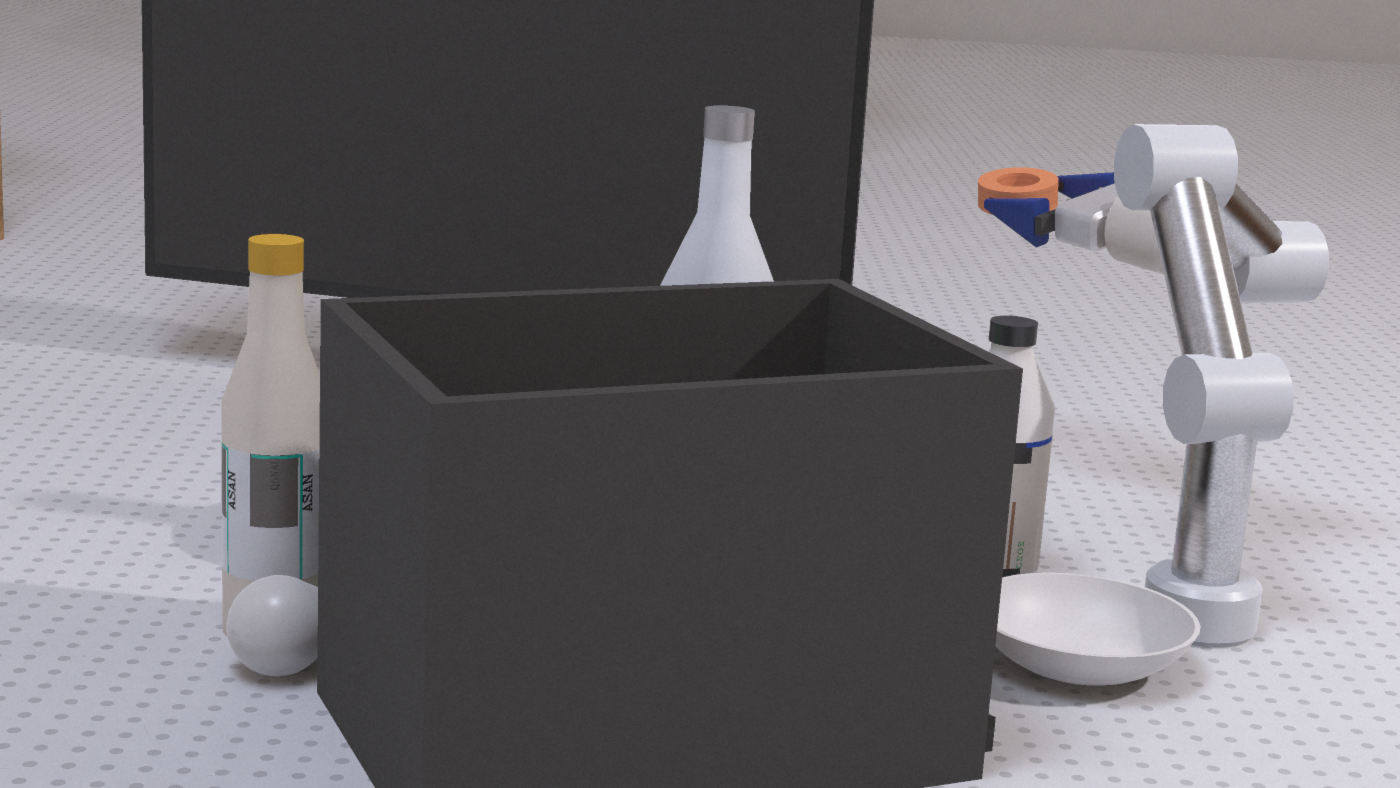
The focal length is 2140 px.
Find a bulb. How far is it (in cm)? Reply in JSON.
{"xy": [275, 625], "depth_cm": 115.2}
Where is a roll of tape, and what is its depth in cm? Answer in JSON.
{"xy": [1018, 185], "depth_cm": 159.0}
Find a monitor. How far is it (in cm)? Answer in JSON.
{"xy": [492, 137], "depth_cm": 166.7}
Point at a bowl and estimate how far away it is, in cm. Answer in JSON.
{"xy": [1090, 628], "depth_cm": 130.0}
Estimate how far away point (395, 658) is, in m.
1.01
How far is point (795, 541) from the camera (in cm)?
102.2
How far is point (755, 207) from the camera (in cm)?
163.4
